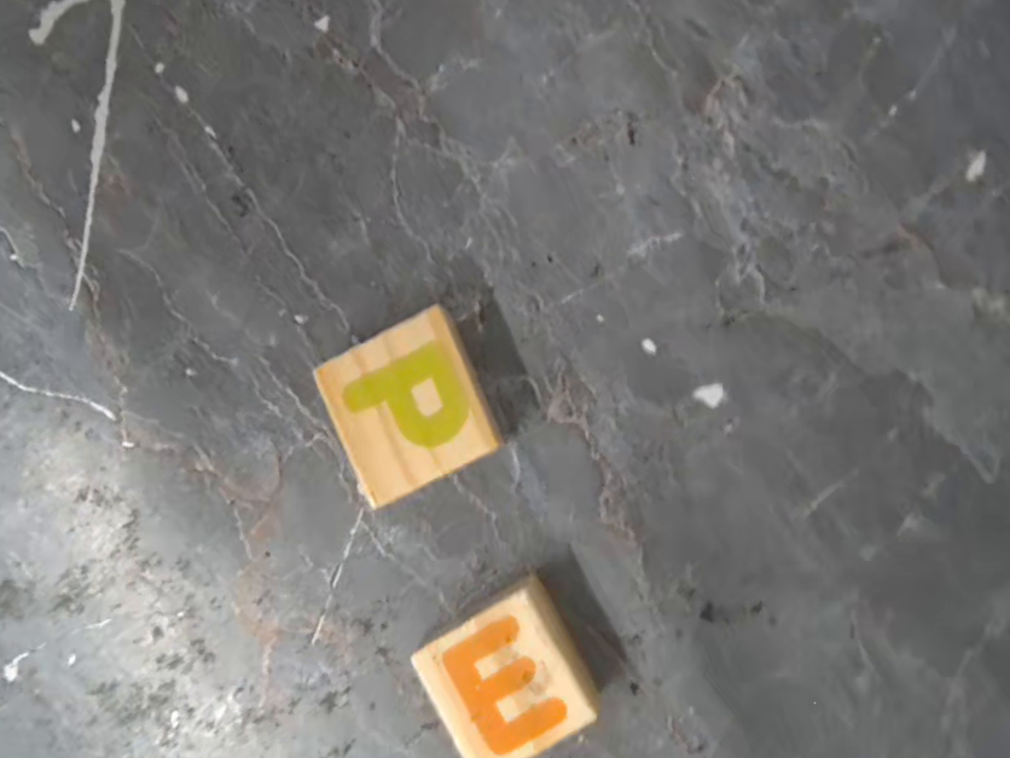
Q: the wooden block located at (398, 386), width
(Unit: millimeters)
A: Approximately 30 mm.
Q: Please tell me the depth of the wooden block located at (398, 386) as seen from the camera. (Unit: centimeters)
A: Its depth is about 16 cm.
